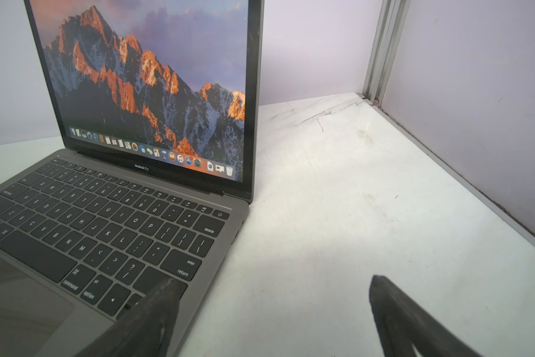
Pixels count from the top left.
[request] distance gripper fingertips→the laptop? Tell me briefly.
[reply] 7.3 inches in a straight line.
